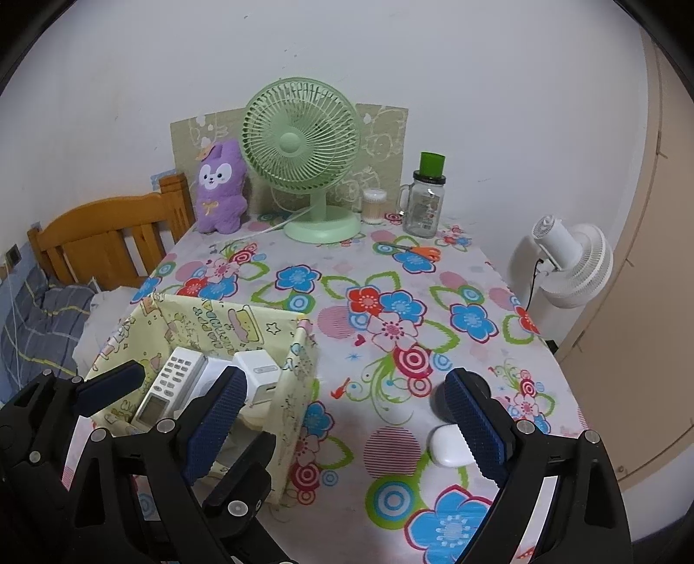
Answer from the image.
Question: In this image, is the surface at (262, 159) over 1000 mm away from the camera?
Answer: No

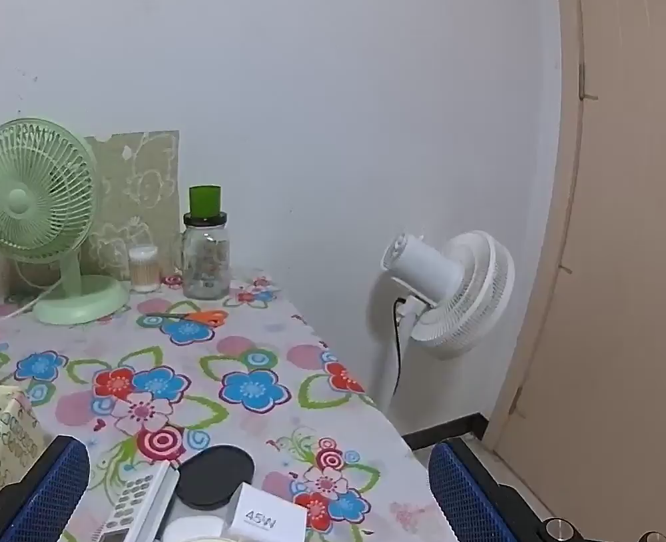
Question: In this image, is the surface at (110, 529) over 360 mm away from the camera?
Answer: No

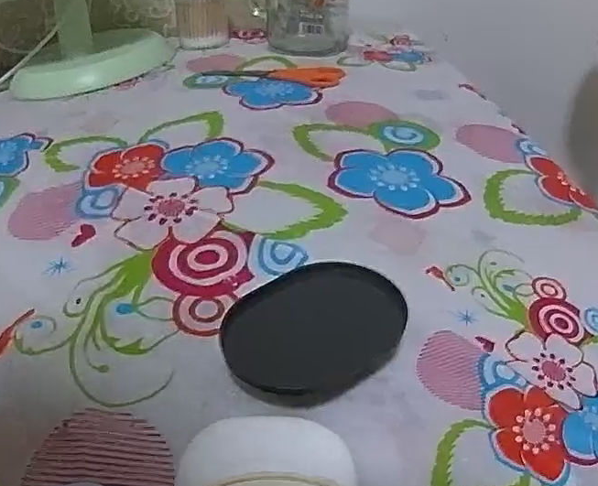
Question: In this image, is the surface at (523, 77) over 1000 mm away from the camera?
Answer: No

